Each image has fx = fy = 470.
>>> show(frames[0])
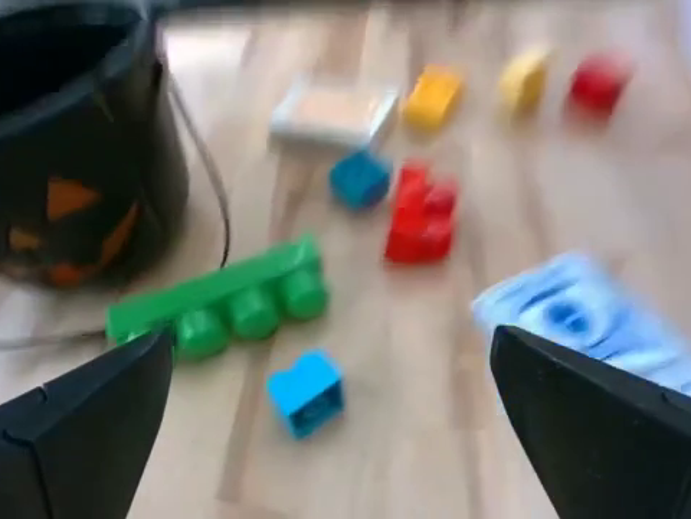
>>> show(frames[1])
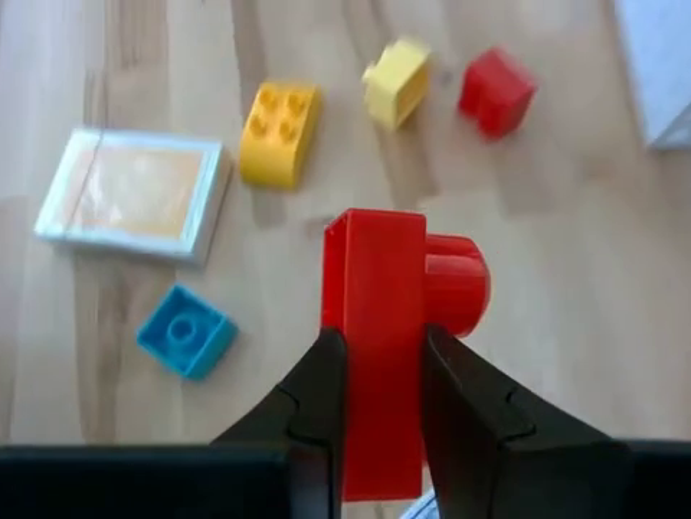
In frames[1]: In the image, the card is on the left.
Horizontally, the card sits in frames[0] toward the right.
